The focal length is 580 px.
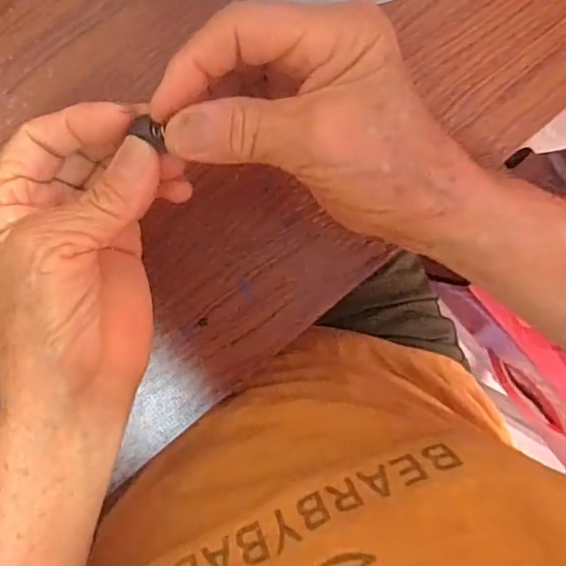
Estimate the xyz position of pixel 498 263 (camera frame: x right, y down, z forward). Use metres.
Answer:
(0.076, -0.010, 0.236)

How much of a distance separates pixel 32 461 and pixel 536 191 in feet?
0.681

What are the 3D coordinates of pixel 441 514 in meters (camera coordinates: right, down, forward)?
(0.054, 0.081, 0.251)

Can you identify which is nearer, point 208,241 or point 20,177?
point 20,177

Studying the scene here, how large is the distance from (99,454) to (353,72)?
16.8cm

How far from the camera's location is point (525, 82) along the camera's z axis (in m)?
0.340

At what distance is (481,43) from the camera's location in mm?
334

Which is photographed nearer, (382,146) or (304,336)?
(382,146)

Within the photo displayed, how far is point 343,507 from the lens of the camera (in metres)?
0.265

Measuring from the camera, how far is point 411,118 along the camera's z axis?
0.196 m

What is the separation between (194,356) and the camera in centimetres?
31.6

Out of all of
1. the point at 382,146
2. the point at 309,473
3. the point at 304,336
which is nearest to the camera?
the point at 382,146

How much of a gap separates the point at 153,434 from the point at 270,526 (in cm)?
7.7

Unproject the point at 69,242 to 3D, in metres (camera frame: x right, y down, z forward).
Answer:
(-0.076, -0.015, 0.198)

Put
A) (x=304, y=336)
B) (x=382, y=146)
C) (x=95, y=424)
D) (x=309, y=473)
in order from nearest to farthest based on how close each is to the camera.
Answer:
(x=382, y=146)
(x=95, y=424)
(x=309, y=473)
(x=304, y=336)

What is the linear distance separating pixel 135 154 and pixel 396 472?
170 millimetres

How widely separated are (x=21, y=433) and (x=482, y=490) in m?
0.172

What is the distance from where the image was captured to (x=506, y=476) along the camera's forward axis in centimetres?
26.2

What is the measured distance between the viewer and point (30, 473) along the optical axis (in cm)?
21.3

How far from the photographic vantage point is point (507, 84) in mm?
338

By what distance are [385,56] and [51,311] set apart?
0.142m

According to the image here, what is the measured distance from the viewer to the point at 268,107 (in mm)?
201
